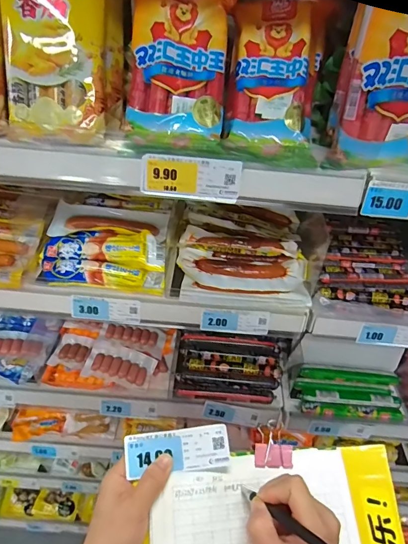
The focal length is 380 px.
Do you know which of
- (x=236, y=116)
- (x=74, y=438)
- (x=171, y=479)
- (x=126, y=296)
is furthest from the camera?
(x=74, y=438)

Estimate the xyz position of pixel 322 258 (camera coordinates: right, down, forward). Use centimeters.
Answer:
(19.3, -2.3, 61.2)

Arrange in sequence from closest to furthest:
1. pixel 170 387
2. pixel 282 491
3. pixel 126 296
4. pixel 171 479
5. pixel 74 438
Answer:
pixel 282 491 → pixel 171 479 → pixel 126 296 → pixel 170 387 → pixel 74 438

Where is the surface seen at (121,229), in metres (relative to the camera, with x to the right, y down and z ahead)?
(-0.133, -0.068, 0.609)

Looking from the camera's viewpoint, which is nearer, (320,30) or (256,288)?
(320,30)

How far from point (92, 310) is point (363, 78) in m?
0.440

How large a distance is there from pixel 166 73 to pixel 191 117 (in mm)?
51

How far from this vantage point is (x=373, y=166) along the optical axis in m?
0.403

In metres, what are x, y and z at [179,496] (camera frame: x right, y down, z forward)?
(-0.023, 0.208, 0.350)

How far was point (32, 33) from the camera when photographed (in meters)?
0.354

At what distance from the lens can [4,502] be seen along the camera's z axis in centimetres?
110.7

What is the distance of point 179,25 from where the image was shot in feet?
1.235

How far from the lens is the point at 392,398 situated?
0.667m

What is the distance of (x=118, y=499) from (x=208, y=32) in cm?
45.4

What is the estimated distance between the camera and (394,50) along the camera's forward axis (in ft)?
1.089

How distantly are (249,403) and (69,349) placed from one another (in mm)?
339

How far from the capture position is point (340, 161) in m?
0.388

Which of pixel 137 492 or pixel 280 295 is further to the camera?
pixel 280 295

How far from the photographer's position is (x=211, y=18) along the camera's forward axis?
38.1cm

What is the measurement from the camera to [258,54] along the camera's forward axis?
397 millimetres

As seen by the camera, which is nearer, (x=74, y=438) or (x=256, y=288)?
(x=256, y=288)

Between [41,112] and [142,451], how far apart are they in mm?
349

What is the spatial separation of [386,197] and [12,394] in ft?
2.138
